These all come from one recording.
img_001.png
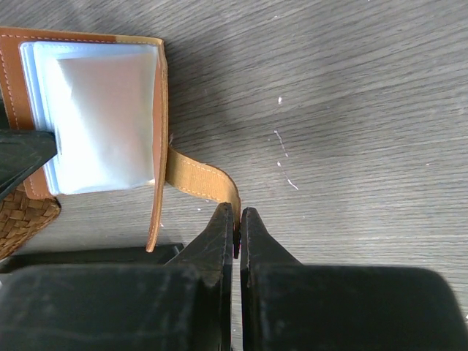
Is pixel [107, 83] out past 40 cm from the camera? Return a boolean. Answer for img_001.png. false
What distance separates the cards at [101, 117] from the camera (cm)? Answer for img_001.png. Approximately 17.8 cm.
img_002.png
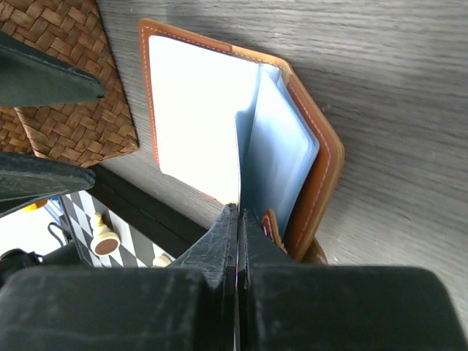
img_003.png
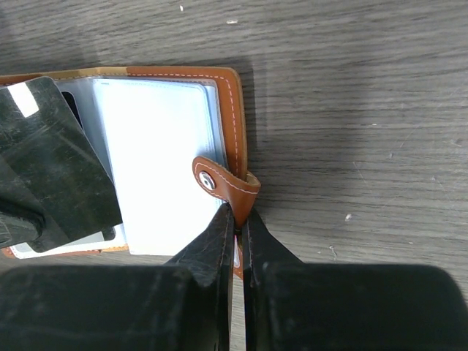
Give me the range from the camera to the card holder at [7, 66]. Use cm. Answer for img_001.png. I'd say 16.2 cm.
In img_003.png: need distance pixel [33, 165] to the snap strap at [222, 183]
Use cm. That's roughly 9.3 cm.
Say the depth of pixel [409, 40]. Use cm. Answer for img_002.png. 10.6 cm or so.
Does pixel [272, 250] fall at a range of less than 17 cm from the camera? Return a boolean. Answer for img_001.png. true
